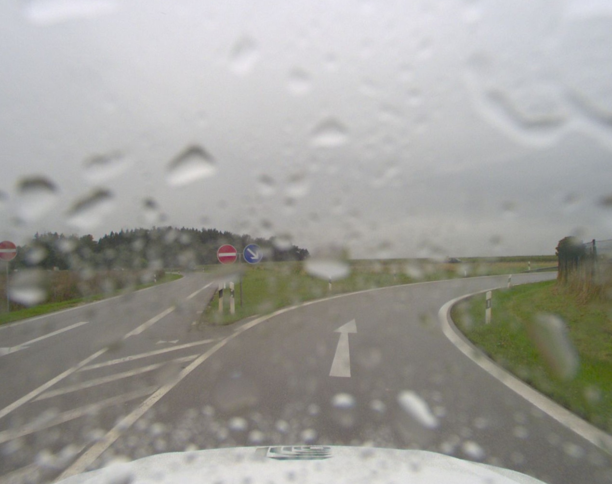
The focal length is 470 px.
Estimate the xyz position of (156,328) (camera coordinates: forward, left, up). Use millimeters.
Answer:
(11536, 3805, -2160)

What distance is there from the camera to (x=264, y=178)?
17.5 m

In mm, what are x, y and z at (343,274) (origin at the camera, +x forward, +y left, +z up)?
(41980, -3195, -2875)

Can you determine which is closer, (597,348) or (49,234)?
(597,348)

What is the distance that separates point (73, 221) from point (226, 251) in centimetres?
633

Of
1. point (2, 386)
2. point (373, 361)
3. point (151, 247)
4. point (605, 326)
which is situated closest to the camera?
point (2, 386)

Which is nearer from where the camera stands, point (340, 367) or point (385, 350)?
point (340, 367)

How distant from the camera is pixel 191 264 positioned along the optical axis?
56.3 ft

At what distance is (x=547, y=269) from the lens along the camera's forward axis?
153 ft

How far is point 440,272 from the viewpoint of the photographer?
45049 mm

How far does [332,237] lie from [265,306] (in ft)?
11.8

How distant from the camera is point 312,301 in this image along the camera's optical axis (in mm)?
19293

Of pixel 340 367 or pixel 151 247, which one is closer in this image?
pixel 340 367

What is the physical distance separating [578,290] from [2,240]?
21.0m

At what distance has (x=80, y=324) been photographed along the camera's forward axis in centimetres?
1297

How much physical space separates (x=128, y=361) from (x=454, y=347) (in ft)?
19.9

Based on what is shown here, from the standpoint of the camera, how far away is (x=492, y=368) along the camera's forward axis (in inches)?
287

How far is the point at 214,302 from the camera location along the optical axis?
17222mm

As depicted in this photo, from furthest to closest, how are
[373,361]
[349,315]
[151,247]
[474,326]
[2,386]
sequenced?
1. [151,247]
2. [349,315]
3. [474,326]
4. [373,361]
5. [2,386]

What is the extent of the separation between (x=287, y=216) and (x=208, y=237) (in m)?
3.09

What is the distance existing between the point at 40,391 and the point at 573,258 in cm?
1906

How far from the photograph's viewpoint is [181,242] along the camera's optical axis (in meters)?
17.1

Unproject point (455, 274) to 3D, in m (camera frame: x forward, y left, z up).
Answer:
(43.54, -13.61, -2.96)
